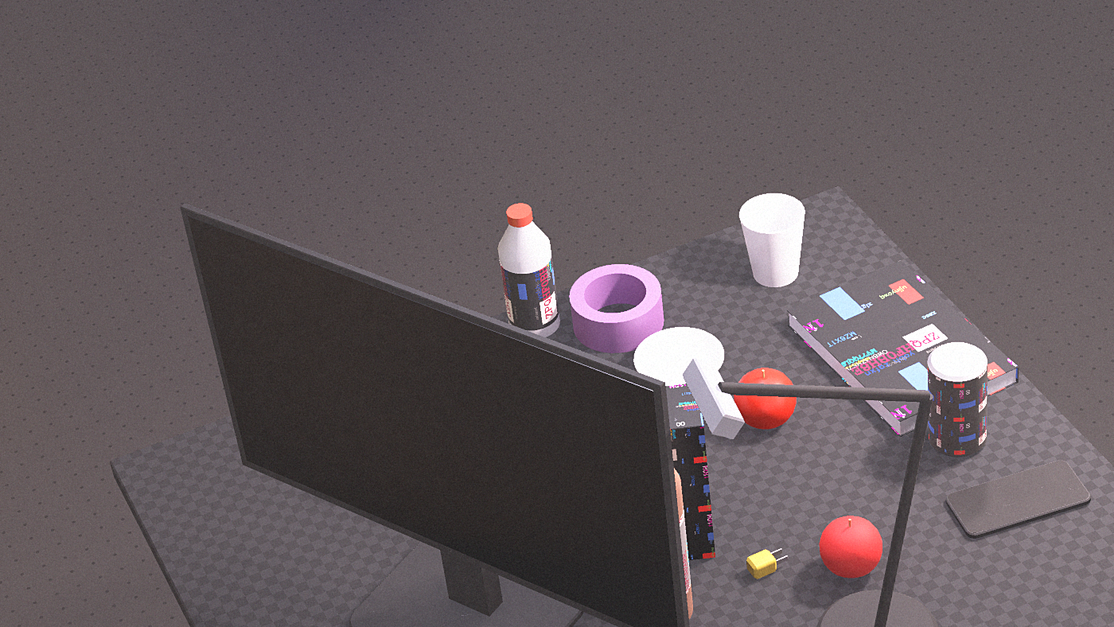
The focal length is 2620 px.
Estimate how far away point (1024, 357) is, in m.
4.229
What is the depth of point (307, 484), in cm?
287.7
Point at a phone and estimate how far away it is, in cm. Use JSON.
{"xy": [1018, 499], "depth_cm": 289.6}
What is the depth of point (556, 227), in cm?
461.7
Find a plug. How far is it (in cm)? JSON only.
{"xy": [764, 562], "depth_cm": 284.5}
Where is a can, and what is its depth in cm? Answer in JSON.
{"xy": [958, 399], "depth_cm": 290.7}
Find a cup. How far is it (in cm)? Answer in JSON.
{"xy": [773, 237], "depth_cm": 316.8}
